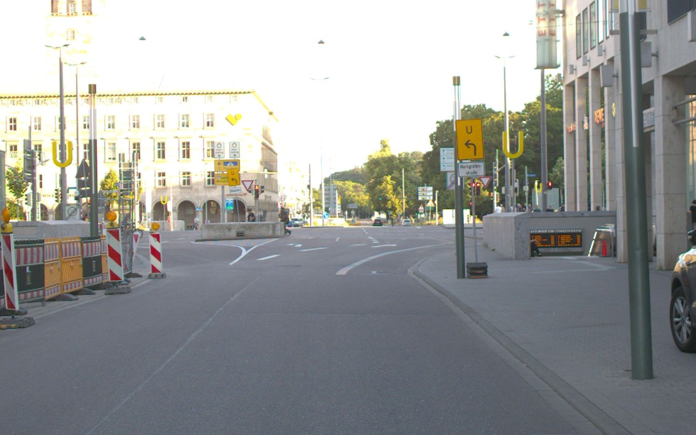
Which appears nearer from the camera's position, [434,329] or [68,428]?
[68,428]

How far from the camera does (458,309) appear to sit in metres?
24.2

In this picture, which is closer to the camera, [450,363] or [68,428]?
[68,428]

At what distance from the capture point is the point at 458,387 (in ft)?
44.2

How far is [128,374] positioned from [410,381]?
2702 millimetres

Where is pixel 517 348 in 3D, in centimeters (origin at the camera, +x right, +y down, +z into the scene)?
(193, 149, 1696)

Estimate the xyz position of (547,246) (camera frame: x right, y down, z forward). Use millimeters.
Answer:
(6424, 944, 47817)

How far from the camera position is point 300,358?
1594 cm

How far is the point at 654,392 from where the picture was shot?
12.6m

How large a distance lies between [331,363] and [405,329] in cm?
460

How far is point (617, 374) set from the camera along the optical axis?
554 inches

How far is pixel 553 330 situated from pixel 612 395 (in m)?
6.77

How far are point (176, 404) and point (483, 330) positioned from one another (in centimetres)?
874

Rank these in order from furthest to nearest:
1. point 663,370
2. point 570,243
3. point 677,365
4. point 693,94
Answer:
point 570,243 → point 693,94 → point 677,365 → point 663,370

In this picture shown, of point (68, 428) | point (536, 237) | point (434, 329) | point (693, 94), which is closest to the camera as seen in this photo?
point (68, 428)

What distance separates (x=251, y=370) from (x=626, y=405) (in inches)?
169

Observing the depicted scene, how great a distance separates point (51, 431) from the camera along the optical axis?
10605mm

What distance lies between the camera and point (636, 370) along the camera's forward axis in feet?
47.1

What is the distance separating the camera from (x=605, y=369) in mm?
14519

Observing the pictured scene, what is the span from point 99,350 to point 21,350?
3.52 feet

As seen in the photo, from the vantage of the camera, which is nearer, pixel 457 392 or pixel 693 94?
pixel 457 392

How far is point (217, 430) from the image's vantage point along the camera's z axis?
1058 centimetres

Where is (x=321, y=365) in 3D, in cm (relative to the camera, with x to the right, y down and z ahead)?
(-26, 150, 1512)
